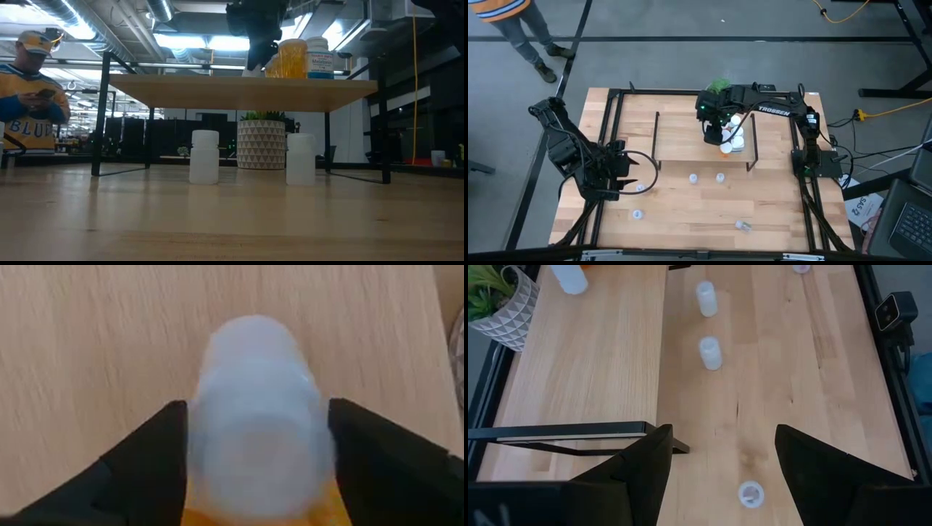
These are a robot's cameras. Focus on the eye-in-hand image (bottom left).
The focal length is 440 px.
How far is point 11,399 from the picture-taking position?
0.15m

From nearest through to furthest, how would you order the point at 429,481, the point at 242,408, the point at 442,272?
the point at 429,481 → the point at 242,408 → the point at 442,272

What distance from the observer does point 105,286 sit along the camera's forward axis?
14.8 centimetres

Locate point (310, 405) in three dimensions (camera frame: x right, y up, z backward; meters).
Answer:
(0.017, -0.002, -0.099)

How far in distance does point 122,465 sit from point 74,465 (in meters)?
0.10

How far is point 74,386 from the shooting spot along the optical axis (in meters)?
0.15

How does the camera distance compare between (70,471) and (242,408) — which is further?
(70,471)

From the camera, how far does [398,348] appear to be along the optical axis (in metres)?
0.15

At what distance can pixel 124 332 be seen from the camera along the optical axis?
0.496 feet

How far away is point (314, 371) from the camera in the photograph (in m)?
0.15

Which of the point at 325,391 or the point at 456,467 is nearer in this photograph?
the point at 456,467

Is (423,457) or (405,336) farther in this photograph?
(405,336)

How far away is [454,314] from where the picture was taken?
30.0cm

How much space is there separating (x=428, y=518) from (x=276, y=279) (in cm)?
10.0

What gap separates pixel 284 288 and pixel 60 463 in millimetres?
100

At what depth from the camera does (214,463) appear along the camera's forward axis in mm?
97

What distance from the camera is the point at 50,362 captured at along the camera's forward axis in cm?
15.2

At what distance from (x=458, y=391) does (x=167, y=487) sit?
265mm

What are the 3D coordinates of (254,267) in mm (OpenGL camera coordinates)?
(8, 44, -148)

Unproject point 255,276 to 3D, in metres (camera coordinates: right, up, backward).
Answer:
(0.008, 0.041, -0.149)

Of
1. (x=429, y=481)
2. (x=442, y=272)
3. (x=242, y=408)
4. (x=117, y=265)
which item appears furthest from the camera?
(x=442, y=272)
